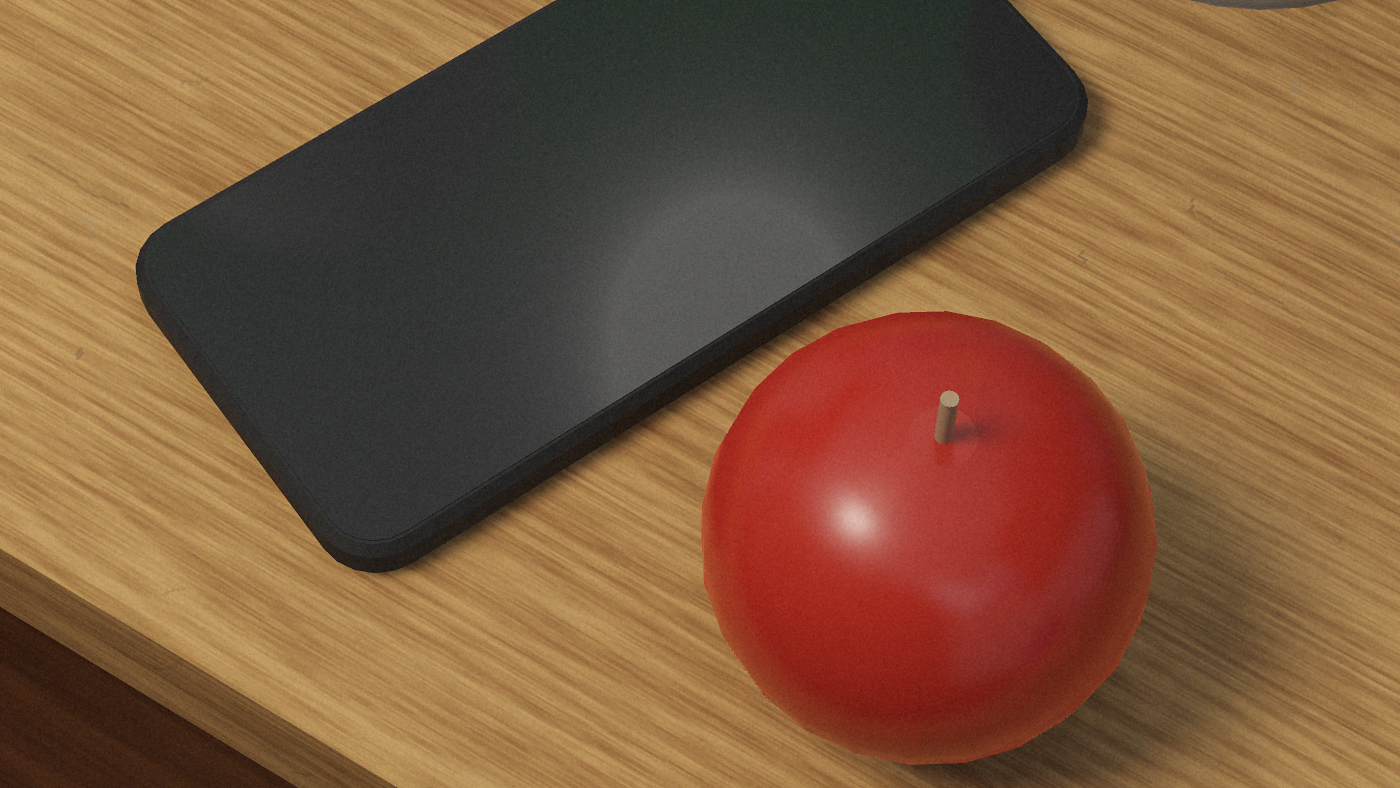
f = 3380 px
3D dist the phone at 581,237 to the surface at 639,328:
1.9 cm
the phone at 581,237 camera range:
52.5 cm
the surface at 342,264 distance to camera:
52.1 cm
